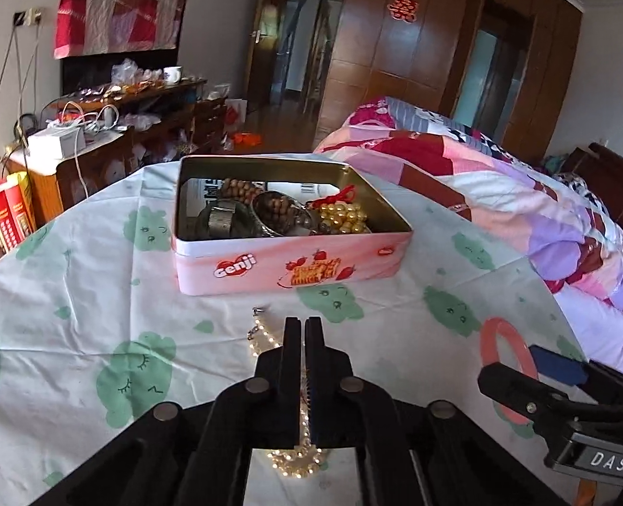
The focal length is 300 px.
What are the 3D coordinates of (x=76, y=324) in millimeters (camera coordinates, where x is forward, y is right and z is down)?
(144, -154, 48)

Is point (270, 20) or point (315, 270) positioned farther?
point (270, 20)

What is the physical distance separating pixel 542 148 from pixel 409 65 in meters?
1.707

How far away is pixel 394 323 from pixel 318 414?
0.157m

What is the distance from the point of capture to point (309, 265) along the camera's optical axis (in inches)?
8.59

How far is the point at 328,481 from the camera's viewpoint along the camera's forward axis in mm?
117

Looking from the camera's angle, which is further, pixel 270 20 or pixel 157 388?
pixel 270 20

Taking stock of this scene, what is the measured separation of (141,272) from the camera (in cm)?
20.0

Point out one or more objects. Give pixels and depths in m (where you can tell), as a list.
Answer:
- pearl necklace (258, 344)
- patchwork quilt (512, 188): 0.643 m
- cluttered wooden cabinet (104, 125): 0.897 m
- green-printed tablecloth (56, 303): 0.147 m
- pink tin (291, 264): 0.211 m

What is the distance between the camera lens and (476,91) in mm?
2867

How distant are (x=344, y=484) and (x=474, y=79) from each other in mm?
4052

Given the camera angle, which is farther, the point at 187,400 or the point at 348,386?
the point at 187,400

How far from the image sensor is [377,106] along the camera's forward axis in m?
1.268

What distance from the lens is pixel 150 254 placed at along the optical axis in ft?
0.712

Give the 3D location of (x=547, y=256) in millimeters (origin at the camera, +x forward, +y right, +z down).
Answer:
(534, 560, 10)

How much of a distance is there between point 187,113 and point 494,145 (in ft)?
6.354

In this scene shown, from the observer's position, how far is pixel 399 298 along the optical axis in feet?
0.795

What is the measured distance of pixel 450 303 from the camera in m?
0.247
